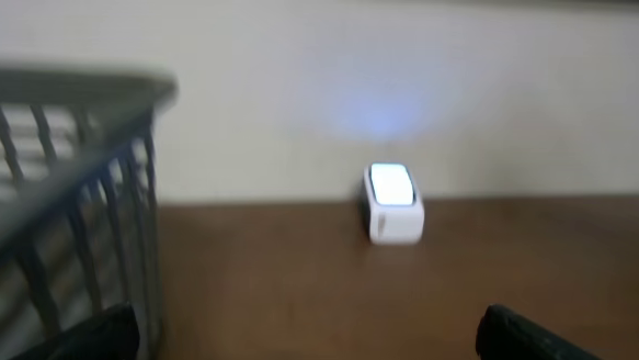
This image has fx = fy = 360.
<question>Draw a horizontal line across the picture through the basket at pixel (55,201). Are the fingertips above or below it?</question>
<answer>below</answer>
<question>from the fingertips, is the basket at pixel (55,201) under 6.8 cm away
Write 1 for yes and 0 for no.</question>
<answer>0</answer>
